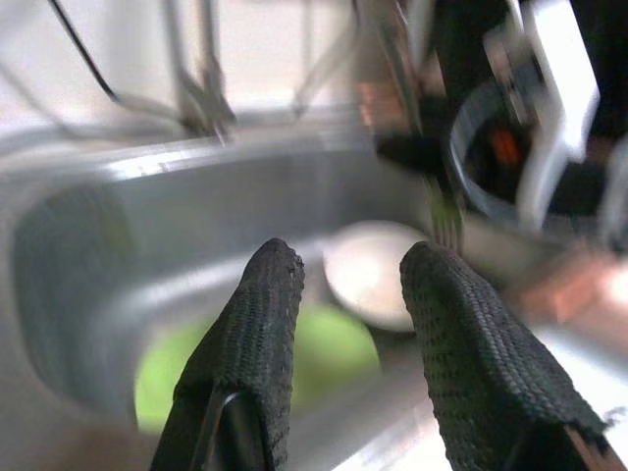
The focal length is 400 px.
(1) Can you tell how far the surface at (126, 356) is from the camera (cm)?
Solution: 40.0cm
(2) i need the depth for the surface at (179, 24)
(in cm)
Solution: 46.9cm
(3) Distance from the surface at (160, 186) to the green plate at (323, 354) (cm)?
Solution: 25.3cm
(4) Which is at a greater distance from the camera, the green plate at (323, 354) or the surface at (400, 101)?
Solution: The surface at (400, 101)
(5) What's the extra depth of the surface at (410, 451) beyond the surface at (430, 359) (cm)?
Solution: 8.3cm
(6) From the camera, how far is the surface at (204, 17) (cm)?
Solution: 43.6cm
